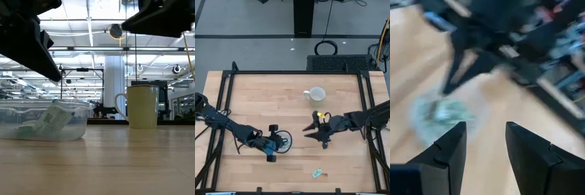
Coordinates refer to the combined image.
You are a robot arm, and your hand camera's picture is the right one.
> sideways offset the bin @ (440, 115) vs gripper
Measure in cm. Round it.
left 6
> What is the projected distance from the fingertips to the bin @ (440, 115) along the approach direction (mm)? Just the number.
185
